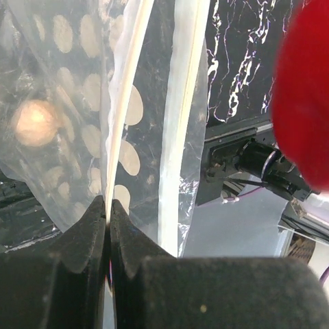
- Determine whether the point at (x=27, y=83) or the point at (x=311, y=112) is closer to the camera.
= point at (x=311, y=112)
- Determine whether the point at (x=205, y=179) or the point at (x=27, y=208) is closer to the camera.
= point at (x=27, y=208)
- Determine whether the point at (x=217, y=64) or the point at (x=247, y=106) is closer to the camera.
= point at (x=217, y=64)
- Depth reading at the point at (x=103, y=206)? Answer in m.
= 0.125
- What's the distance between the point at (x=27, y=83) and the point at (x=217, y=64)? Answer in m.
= 0.298
